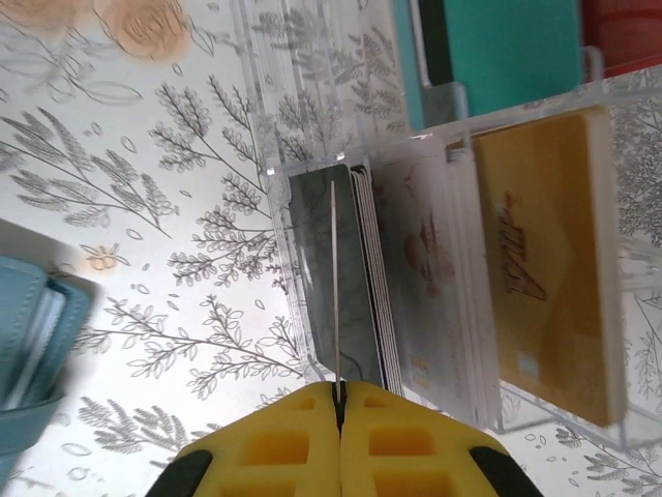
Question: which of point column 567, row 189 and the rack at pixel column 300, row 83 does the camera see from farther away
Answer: rack at pixel column 300, row 83

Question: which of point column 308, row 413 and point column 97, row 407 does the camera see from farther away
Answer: point column 97, row 407

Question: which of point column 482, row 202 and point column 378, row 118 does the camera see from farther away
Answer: point column 378, row 118

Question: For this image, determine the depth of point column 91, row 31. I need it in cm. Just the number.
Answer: 15.8

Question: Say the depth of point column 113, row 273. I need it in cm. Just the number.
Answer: 16.9

